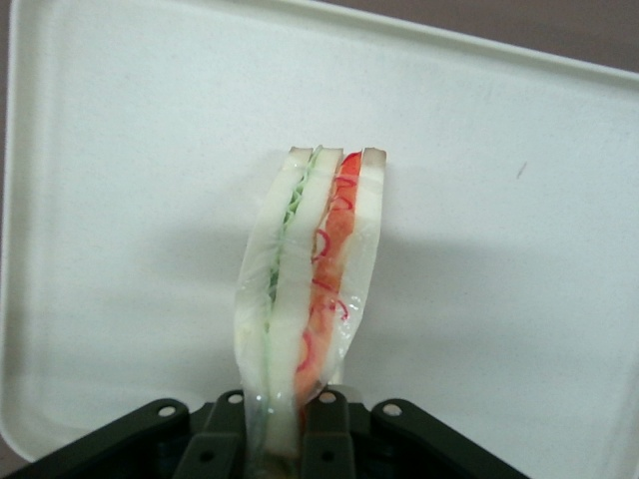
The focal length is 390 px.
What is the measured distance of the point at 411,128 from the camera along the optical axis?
0.667 feet

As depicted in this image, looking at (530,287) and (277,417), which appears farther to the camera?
(530,287)

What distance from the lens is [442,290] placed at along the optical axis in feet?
0.722

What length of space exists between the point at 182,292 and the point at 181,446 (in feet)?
0.385

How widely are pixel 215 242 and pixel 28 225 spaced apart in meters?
0.097

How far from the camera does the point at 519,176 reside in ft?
0.691

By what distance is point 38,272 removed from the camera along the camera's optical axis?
0.677 ft

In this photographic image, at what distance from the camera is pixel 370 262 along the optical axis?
0.480 feet

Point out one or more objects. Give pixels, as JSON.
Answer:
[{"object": "clear-wrapped sandwich", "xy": [312, 289]}]

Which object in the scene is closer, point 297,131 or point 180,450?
point 180,450

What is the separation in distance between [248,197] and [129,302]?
0.088 meters

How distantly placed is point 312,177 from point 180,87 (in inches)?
3.44

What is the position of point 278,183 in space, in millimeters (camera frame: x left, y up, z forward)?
(19, 27, 168)

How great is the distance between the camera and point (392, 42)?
19.5 cm

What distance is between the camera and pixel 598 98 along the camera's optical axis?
0.206 metres

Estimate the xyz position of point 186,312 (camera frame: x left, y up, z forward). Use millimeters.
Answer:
(76, -38, 215)

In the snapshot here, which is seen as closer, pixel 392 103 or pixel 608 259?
pixel 392 103

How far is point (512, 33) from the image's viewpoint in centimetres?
19.9
